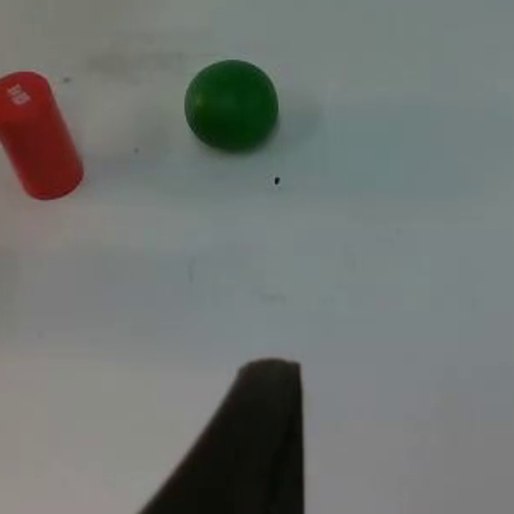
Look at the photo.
the cylinder seen at [33, 135] / the ball seen at [231, 103] distance: 9 centimeters
breadth of the cylinder: 3 centimeters
breadth of the ball: 4 centimeters
